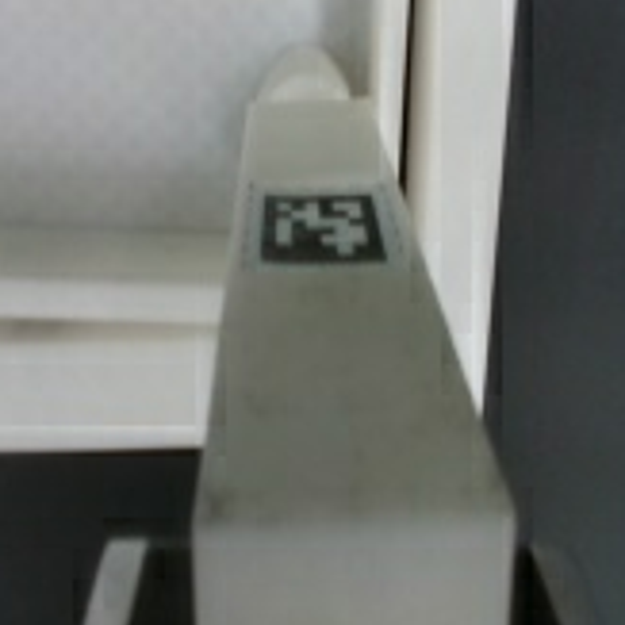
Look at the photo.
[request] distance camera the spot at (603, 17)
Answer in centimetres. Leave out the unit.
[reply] 19.3
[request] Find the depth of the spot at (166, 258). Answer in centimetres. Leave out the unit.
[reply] 18.4
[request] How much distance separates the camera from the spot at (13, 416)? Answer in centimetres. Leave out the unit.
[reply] 18.0
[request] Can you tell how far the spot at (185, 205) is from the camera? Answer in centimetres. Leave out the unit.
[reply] 19.6
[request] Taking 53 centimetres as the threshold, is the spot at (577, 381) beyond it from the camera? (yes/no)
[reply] No
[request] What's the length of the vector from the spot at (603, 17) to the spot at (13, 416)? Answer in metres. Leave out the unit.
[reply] 0.195
